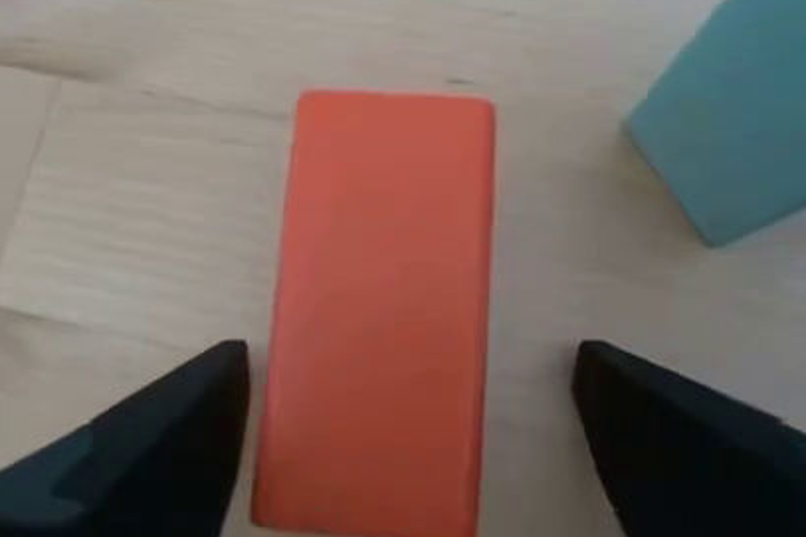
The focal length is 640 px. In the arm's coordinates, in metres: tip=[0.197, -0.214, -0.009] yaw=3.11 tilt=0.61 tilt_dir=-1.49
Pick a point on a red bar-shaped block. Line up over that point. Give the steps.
Red bar-shaped block: at (373, 306)
Spot straight below the gripper: (422, 369)
Error right in the image ≈ -0.006 m
Error up in the image ≈ 0.008 m
Image right, in the arm's axes = (cos(yaw), sin(yaw)) = (cos(3.11), sin(3.11)) = (-1.000, 0.032)
Image up, in the arm's axes = (-sin(yaw), cos(yaw)) = (-0.032, -1.000)
Move = error right × image right + error up × image up = -0.006 × (-1.000, 0.032) + 0.008 × (-0.032, -1.000) = (0.006, -0.008) m
Target = tip + move = (0.197, -0.214) + (0.006, -0.008) = (0.203, -0.222) m
Length of the move = √(0.006² + (-0.008)²) = 0.010 m
Lined up already (within 0.02 m)? 0.010 < 0.02, so yes
